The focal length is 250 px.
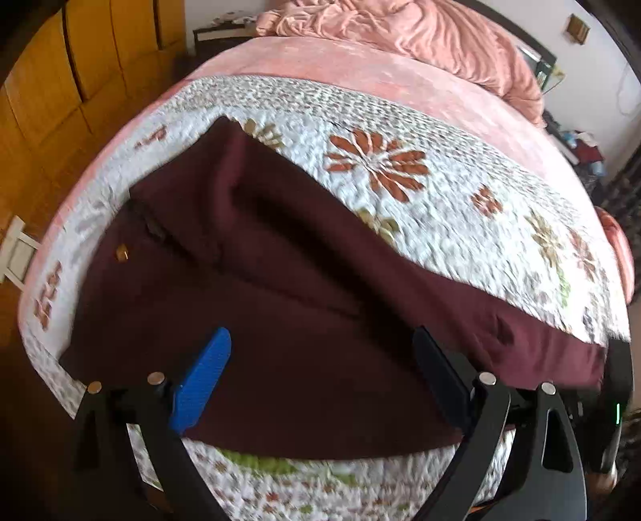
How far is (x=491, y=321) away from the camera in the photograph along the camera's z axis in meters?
0.24

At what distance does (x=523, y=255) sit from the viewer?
12.18 inches

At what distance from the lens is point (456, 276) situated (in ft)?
0.88

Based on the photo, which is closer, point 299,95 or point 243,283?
point 243,283

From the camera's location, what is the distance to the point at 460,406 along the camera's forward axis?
0.198 feet

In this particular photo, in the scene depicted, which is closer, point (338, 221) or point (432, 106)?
point (338, 221)

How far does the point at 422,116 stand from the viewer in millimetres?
441

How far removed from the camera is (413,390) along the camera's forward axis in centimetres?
19.8

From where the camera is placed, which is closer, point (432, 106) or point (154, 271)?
point (154, 271)

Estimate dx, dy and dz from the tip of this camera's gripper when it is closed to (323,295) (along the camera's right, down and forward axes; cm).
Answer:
(0.1, -0.7, 9.0)

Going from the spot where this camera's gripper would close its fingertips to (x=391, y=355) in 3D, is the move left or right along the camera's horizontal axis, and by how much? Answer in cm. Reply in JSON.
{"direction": "right", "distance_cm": 6.3}

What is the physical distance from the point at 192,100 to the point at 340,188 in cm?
39.6

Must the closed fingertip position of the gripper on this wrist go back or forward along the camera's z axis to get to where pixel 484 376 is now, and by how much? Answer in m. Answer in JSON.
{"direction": "back", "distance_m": 0.066}

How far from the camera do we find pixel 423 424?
185 millimetres

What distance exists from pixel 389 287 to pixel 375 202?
125 mm

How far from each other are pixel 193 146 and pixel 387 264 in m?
0.28

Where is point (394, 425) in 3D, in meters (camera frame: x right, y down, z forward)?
(0.065, 0.146, 0.183)

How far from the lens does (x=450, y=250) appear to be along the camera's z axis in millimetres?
284

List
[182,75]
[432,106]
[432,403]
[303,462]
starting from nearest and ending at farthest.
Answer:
[303,462] → [432,403] → [432,106] → [182,75]

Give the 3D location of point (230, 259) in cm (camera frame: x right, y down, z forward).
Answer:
(-8.5, -0.4, 21.7)

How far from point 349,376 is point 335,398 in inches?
0.92

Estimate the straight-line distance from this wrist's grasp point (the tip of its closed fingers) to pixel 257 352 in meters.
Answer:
0.09

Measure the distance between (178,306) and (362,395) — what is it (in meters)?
0.18

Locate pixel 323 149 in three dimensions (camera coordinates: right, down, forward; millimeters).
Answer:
(2, -166, 330)

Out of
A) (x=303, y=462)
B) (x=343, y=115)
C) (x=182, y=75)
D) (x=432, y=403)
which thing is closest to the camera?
(x=303, y=462)

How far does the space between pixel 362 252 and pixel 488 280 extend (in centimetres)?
19.5

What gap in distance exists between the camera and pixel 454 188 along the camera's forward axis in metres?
0.34
